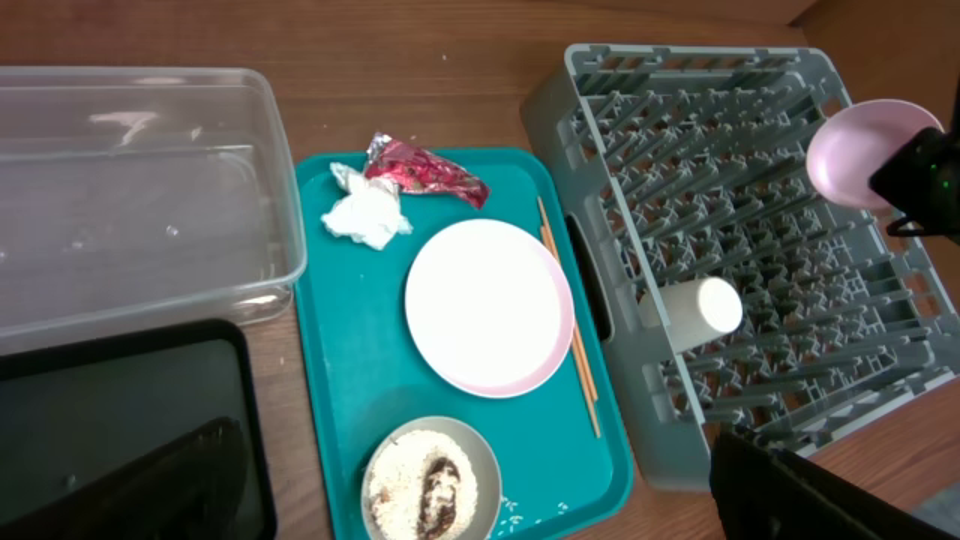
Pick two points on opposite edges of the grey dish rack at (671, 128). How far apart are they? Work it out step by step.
Real size ≈ 49.8 cm
Edge pixels: (682, 46), (818, 448)
Apparent size = √((818 - 682)² + (448 - 46)²) = 424 px
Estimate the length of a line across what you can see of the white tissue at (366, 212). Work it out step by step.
Real size ≈ 6.8 cm
Edge pixels: (356, 242), (378, 177)
Apparent size = √((378 - 356)² + (242 - 177)²) = 69 px
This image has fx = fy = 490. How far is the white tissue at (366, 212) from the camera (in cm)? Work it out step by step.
Depth = focal length × real size / apparent size = 490 × 6.8 / 69 = 48.3 cm
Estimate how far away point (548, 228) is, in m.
0.573
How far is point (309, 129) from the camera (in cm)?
51.0
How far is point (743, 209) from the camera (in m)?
0.667
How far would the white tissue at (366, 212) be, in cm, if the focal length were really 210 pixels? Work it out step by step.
Depth = focal length × real size / apparent size = 210 × 6.8 / 69 = 20.7 cm
